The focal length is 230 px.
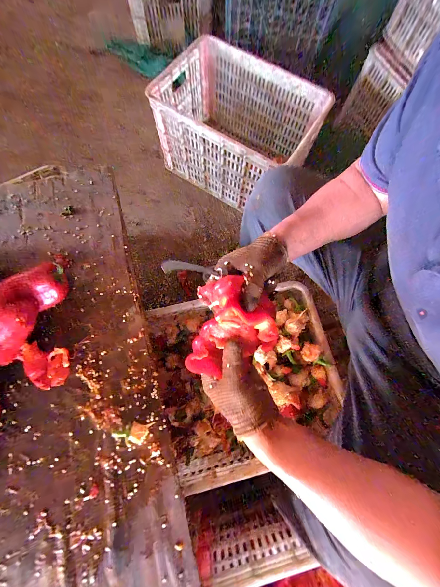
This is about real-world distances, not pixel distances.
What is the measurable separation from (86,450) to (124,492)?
93mm

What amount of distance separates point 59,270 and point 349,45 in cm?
125.3

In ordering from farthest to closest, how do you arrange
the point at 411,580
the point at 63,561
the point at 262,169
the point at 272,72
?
the point at 272,72, the point at 262,169, the point at 63,561, the point at 411,580

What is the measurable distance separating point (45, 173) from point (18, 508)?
2.197 feet

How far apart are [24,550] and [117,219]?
0.589 metres

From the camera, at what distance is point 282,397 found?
0.487 meters

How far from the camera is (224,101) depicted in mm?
1021

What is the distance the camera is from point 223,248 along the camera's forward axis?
0.922m

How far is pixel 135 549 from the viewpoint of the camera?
36.4cm

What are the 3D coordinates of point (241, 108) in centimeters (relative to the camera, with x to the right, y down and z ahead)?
(9.3, -79.4, 99.3)

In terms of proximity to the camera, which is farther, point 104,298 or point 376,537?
point 104,298

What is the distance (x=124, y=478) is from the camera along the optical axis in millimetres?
387

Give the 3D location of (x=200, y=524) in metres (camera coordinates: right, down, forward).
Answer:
(-0.048, 0.561, 0.563)

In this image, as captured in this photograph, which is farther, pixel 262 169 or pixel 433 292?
pixel 262 169

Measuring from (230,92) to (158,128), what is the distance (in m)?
0.383

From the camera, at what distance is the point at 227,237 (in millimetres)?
935

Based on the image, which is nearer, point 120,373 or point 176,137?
point 120,373

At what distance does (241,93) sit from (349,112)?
1.450 feet

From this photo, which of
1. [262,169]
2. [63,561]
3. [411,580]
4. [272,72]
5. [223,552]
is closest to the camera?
[411,580]

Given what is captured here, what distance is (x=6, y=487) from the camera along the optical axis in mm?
379

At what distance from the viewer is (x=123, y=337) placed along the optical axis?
44.8cm

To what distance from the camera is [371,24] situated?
82.3 centimetres

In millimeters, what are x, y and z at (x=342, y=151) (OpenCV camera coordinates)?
(536, -622, 1016)
